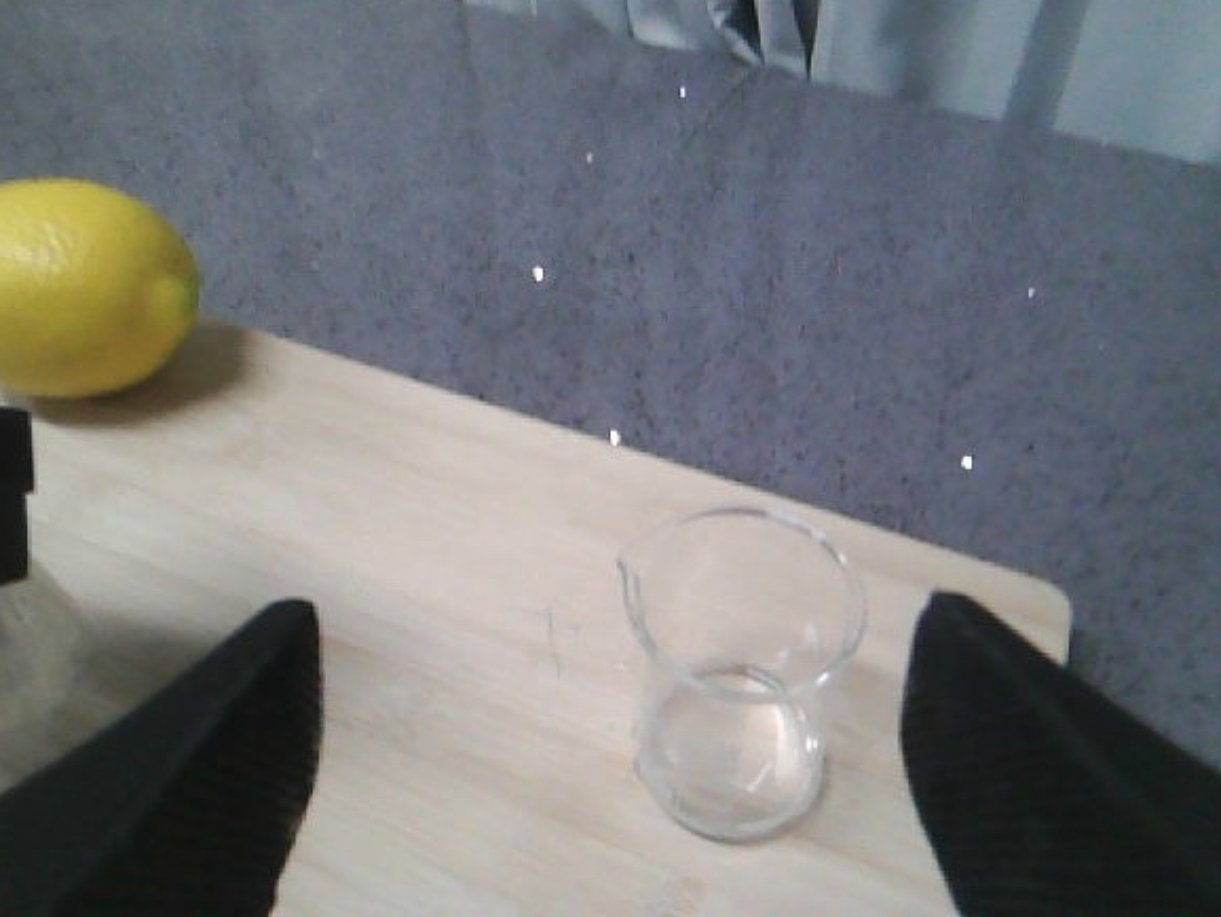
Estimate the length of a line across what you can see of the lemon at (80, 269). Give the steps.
Physical span: about 6.5 cm
Edge pixels: (80, 180), (80, 396)
Apparent span = 396 - 180 = 216 px
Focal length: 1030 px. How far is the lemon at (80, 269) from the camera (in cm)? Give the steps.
Depth = focal length * physical span / apparent span = 1030 * 6.5 / 216 = 31.0 cm
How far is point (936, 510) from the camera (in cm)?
33.3
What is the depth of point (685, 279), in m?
0.43
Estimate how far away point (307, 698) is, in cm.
10.4
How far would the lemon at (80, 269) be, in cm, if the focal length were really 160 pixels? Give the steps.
Depth = focal length * physical span / apparent span = 160 * 6.5 / 216 = 4.8 cm
